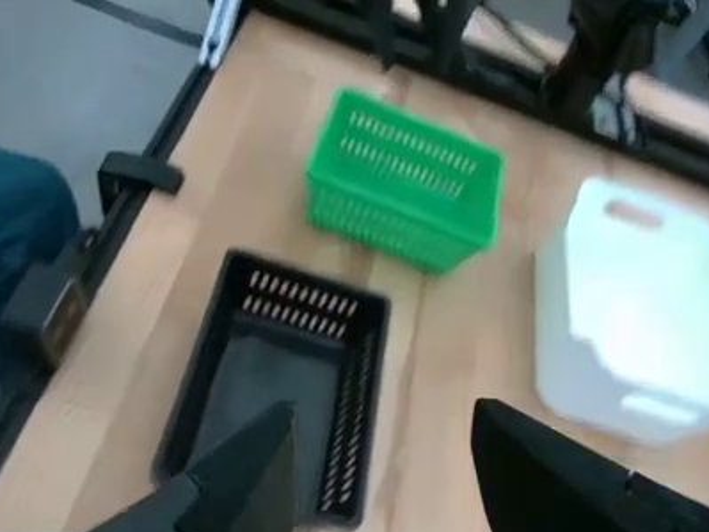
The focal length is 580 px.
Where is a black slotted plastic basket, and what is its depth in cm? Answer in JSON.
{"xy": [288, 346], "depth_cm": 40.2}
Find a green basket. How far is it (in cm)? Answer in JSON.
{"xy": [404, 178], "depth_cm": 51.4}
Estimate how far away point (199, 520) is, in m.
0.062
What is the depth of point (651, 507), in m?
0.065
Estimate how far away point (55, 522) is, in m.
0.314
